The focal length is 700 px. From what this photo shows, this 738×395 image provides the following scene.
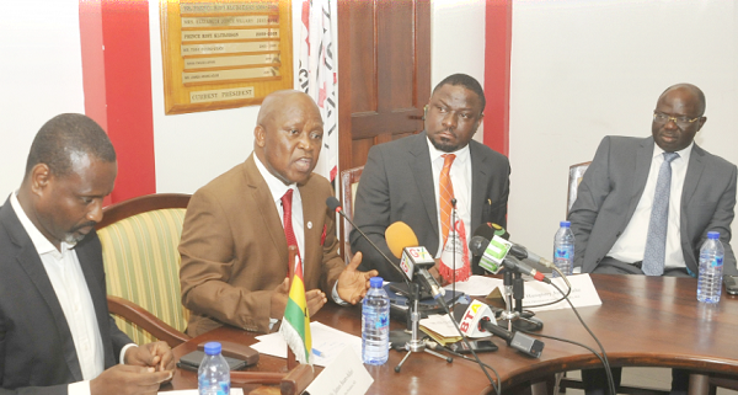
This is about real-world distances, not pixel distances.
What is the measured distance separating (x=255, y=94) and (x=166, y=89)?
0.63m

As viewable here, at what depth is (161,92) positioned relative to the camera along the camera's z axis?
11.9ft

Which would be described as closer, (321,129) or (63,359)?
(63,359)

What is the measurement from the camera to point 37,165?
5.71ft

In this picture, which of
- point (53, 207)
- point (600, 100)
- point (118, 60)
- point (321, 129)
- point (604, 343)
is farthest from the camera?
point (600, 100)

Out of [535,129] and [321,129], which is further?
[535,129]

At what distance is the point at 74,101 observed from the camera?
3188 mm

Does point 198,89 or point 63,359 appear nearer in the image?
point 63,359

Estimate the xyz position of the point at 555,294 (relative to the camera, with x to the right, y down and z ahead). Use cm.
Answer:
(70, 37, 262)

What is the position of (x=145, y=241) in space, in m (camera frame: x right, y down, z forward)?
(-0.91, 0.18, 2.84)

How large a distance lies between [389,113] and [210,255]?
3.18 meters

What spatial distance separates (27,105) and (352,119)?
2.46 metres

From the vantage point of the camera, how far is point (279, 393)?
1704 mm

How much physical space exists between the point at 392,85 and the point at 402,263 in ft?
11.2

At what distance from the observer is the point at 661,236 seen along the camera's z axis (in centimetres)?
347

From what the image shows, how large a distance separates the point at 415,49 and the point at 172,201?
9.76 feet

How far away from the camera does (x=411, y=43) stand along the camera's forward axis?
18.0ft

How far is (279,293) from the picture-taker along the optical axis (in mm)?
2201

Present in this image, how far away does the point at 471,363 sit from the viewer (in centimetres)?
201

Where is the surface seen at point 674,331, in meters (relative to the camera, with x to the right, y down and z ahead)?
(1.03, 0.45, 2.34)

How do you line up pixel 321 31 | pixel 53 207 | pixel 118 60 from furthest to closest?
pixel 321 31, pixel 118 60, pixel 53 207

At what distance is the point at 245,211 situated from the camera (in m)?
2.46

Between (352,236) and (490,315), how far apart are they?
115cm
